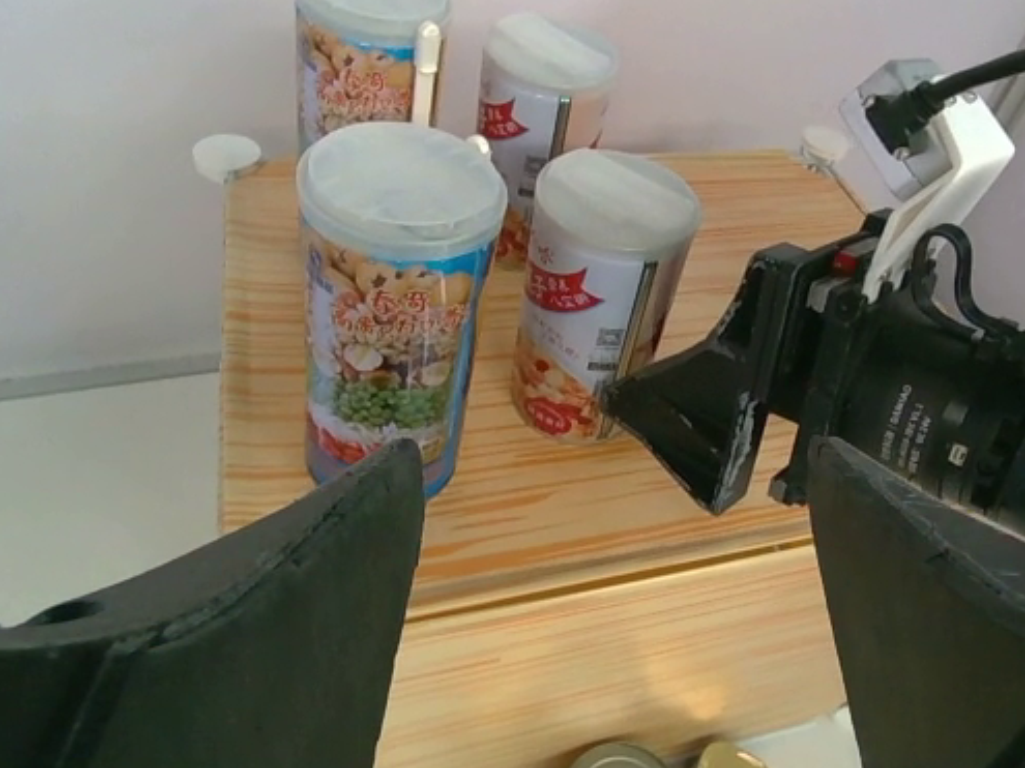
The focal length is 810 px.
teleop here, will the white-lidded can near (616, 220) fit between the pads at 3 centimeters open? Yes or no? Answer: no
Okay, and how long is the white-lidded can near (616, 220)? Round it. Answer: 13 centimeters
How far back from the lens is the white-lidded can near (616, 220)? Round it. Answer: 31 centimeters
